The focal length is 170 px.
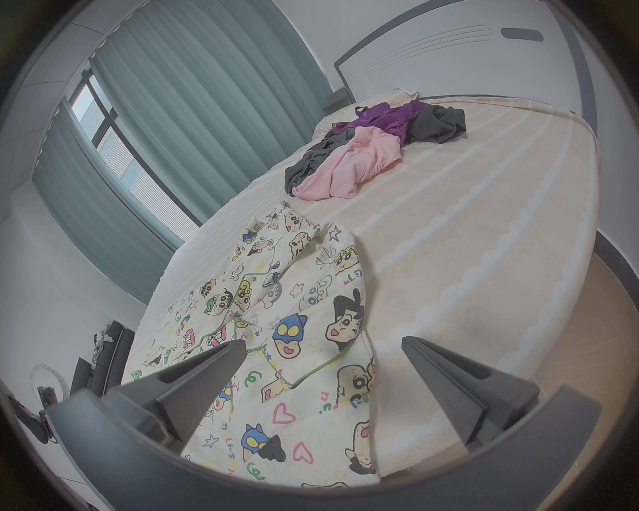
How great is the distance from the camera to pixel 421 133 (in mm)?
311

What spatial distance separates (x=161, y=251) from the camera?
146.8 centimetres

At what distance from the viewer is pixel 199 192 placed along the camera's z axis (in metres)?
1.35

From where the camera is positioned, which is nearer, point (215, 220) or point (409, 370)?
point (409, 370)

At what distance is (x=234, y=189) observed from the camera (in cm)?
144.1

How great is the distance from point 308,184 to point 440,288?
12.64 inches

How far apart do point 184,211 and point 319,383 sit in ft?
6.47

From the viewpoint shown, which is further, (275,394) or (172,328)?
(172,328)

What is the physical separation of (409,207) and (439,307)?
0.497ft

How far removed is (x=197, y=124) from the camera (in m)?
1.02

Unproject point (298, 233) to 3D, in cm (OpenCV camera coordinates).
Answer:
(-3.3, -3.5, 27.4)

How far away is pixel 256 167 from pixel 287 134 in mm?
407

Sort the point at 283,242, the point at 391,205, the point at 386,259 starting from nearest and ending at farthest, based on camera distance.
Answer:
the point at 386,259, the point at 391,205, the point at 283,242

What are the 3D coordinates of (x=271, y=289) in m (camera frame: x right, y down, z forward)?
(-0.075, 0.053, 0.264)

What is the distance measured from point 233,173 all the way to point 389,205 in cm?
155.9

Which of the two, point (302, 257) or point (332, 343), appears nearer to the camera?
point (332, 343)

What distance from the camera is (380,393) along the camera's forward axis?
0.11 m

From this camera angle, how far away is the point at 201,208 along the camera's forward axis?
4.713ft

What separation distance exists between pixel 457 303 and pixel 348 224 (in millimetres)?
188

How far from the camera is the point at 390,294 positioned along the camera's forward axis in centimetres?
16.1

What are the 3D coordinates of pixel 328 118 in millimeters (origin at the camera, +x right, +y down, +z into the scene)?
(66, -890, 937)

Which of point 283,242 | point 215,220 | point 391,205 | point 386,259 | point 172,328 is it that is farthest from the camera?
point 215,220

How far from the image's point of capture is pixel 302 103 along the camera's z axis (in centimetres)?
124.8
